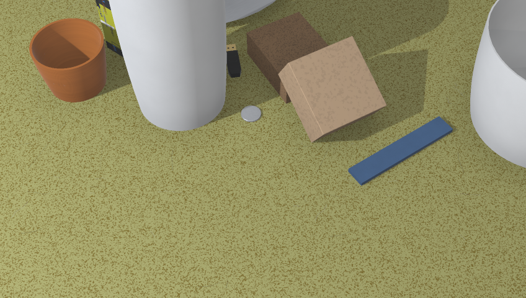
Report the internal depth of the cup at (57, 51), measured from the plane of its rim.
Around 51 millimeters
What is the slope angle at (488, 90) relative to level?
Around 88°
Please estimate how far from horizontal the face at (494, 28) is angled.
Around 88°
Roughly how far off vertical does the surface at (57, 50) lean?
Around 8°
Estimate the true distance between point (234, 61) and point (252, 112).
Around 70 millimeters
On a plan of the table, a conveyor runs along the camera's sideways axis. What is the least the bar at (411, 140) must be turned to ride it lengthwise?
Around 34°
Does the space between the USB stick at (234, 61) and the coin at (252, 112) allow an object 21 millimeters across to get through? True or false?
True
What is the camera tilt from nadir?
Around 37°
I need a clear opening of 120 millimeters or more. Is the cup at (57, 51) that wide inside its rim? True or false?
False
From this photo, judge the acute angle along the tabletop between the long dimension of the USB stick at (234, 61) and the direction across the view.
Around 81°
